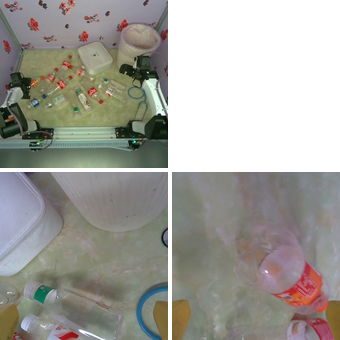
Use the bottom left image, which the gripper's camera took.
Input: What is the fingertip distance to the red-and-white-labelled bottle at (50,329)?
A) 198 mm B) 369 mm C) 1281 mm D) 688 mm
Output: A) 198 mm
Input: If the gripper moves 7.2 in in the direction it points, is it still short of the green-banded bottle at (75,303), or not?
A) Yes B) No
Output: B) No
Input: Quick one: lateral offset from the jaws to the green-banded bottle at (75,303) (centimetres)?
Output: 1.6 cm to the left
